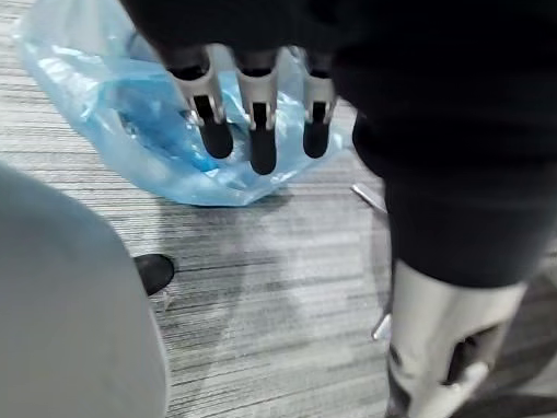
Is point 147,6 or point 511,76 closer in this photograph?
point 511,76

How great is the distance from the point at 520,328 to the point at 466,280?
0.92 meters

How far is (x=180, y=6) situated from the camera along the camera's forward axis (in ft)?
0.23

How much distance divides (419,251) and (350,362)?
64.2cm

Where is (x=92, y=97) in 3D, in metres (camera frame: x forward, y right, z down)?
(0.261, -0.137, -0.082)

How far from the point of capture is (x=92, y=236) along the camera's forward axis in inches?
7.13

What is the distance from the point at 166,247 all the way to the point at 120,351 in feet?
1.33

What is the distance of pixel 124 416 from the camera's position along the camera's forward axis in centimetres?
15.9

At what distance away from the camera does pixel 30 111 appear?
1.760 ft

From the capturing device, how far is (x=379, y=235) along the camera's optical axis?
696mm

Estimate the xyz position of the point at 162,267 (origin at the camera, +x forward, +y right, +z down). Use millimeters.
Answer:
(544, -185, 95)

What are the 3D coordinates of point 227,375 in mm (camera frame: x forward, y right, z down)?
(557, -85, 282)

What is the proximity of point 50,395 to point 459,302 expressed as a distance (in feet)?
0.48

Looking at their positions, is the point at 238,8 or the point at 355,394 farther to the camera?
the point at 355,394

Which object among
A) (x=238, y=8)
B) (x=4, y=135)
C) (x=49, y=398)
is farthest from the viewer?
(x=4, y=135)

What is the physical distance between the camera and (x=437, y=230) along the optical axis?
6.1 centimetres

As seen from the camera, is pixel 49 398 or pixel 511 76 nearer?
pixel 511 76

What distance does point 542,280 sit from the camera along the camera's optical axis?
2.614ft

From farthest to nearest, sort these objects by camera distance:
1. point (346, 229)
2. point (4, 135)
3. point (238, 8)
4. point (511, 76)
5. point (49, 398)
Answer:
point (346, 229) → point (4, 135) → point (49, 398) → point (238, 8) → point (511, 76)

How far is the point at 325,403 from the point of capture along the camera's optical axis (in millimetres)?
599

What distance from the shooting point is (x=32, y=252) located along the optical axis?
5.46 inches

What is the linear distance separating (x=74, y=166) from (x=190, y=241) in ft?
0.68

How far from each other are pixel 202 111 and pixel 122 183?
0.46 m
